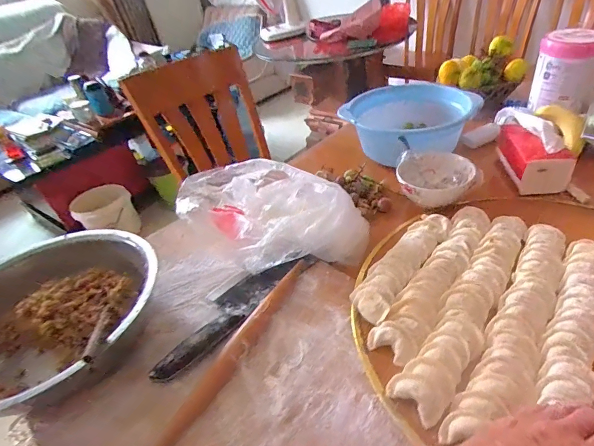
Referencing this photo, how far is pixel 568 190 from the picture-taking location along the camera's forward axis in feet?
2.065

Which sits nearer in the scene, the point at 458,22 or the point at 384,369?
the point at 384,369

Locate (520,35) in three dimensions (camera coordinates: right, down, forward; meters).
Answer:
(1.331, -1.108, 2.112)

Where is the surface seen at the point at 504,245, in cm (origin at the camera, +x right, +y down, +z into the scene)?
(31.0, 3.5, 51.0)

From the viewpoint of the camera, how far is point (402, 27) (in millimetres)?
2085

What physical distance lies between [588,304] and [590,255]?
0.100 m

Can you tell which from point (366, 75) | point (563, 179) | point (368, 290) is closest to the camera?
point (368, 290)

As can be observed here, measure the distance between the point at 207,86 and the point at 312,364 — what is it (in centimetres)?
115.6

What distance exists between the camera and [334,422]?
0.366 metres

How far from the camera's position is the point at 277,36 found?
7.367 ft

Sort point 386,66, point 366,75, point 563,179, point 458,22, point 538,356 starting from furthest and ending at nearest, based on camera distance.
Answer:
point 386,66 > point 458,22 > point 366,75 > point 563,179 > point 538,356

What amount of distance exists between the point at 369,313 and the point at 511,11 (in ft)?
7.951

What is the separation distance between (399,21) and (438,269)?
1.988 meters

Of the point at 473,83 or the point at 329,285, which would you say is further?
the point at 473,83

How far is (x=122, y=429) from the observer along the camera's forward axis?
420 mm

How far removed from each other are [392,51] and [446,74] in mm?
1811

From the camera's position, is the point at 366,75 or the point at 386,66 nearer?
the point at 366,75

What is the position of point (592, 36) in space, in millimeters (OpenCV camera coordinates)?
(621, -391, 724)

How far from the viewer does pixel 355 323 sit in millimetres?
455

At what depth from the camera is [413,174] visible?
0.710m

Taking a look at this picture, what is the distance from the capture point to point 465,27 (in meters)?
2.345

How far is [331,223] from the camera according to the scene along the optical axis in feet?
1.767

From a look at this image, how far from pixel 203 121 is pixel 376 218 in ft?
3.172
